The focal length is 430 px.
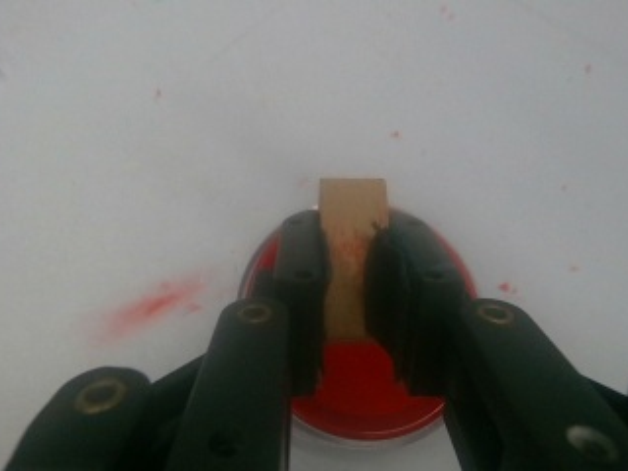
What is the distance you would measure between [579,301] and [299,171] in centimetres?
11.7

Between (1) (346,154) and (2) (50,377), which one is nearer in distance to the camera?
(2) (50,377)

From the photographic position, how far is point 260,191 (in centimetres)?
16.5

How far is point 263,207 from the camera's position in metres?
0.163

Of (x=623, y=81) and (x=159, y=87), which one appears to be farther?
(x=623, y=81)

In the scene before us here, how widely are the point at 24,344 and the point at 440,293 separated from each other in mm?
134

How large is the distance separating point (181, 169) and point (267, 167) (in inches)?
1.32

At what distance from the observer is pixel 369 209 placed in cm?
10.7

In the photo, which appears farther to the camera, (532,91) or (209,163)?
(532,91)

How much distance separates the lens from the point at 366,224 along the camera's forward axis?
10.5cm

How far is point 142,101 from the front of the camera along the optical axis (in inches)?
6.95

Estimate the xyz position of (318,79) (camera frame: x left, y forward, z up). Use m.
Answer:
(-0.002, 0.188, 0.069)

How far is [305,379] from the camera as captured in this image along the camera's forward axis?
7.8 centimetres

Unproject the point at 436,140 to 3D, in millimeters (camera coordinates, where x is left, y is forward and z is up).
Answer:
(-52, 181, 40)

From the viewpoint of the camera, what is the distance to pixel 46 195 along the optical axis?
15.7 cm

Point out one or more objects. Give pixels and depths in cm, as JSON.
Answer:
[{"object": "small tan wooden block", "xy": [352, 222], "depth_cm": 10.5}]

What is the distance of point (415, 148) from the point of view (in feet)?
0.586

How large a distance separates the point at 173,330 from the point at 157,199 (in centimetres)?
5.0
